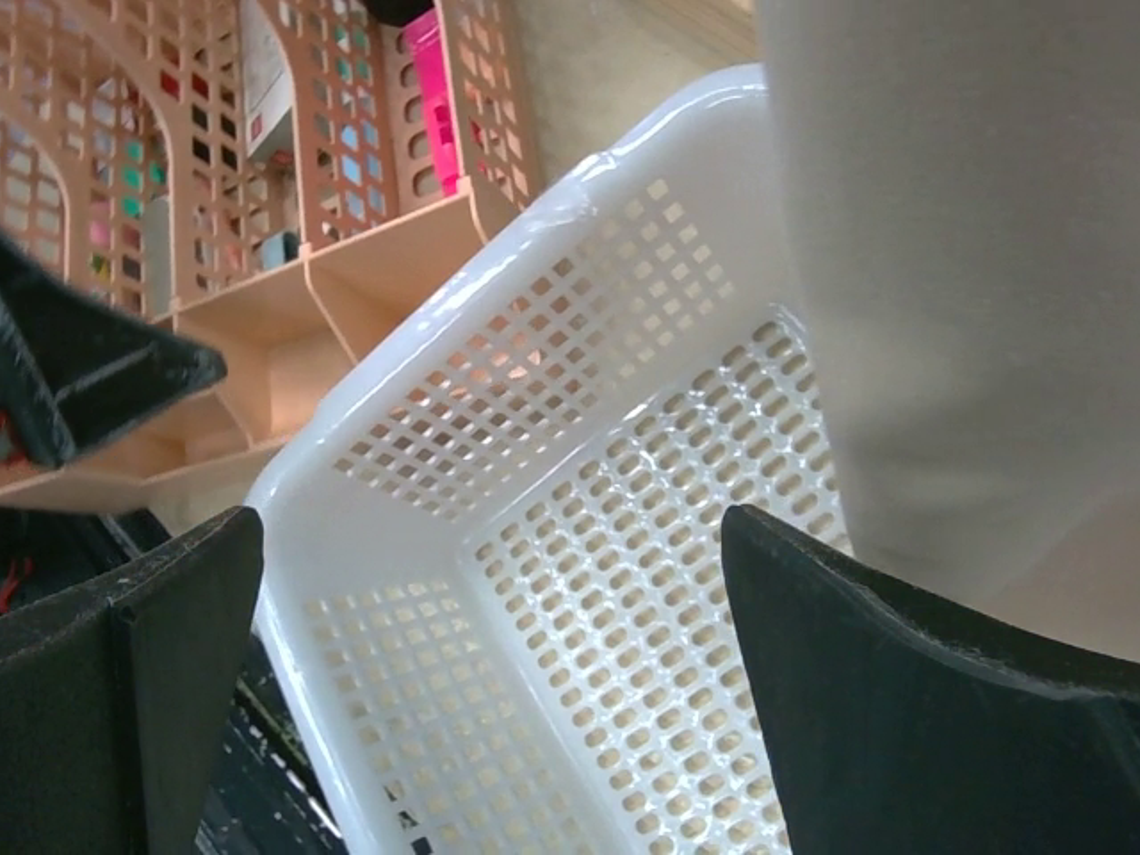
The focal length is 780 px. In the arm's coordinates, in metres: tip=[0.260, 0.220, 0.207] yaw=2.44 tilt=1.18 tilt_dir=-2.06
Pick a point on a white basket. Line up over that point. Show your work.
White basket: pixel (508, 480)
Where the gripper would land: (708, 576)
Offset right in the image ≈ -0.081 m
Offset up in the image ≈ 0.044 m
Image right, in the arm's axes = (cos(yaw), sin(yaw)) = (cos(2.44), sin(2.44)) = (-0.764, 0.645)
Image up, in the arm's axes = (-sin(yaw), cos(yaw)) = (-0.645, -0.764)
Move = offset right × image right + offset up × image up = -0.081 × (-0.764, 0.645) + 0.044 × (-0.645, -0.764) = (0.034, -0.086) m
Target = tip + move = (0.260, 0.220) + (0.034, -0.086) = (0.294, 0.134) m
Distance to move = √(0.034² + (-0.086)²) = 0.092 m
Already lined up (within 0.02 m)? 0.092 ≥ 0.02, so no
